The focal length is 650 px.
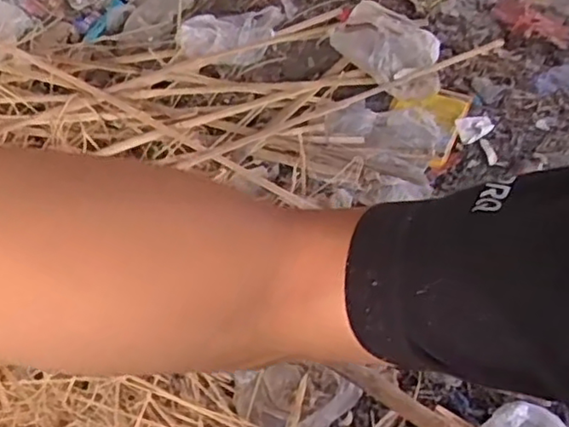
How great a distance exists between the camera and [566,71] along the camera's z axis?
115.9 cm

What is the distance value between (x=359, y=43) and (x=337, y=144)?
0.668 ft

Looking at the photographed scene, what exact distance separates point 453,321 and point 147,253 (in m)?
0.116

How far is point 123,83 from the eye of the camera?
1.164 m

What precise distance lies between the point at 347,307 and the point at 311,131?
2.862 ft

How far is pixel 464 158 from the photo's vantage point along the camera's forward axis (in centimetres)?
108.0

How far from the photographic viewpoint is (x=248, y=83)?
116.8 cm

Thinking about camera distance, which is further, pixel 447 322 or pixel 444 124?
pixel 444 124

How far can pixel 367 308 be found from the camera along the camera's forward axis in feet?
0.842

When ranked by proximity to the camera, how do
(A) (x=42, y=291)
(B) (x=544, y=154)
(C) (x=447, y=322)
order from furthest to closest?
(B) (x=544, y=154) > (C) (x=447, y=322) > (A) (x=42, y=291)

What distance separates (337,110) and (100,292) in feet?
3.086

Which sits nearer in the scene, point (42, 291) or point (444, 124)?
point (42, 291)

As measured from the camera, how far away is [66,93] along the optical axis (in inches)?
45.39

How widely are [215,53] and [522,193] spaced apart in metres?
1.007

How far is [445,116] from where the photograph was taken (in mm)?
1127

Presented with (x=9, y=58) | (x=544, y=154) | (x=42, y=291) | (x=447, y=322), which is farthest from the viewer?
(x=9, y=58)

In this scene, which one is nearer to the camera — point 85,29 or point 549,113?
point 549,113

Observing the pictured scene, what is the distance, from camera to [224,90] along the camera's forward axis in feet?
3.802

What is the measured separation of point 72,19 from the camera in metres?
1.344

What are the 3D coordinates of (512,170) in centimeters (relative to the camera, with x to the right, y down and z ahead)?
(37.2, -7.1, 107.1)

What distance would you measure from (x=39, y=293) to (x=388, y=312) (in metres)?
0.127

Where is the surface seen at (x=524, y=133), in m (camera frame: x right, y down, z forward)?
(0.403, -0.135, 1.103)

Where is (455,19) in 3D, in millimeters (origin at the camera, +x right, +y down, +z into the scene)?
(331, -377, 1269)
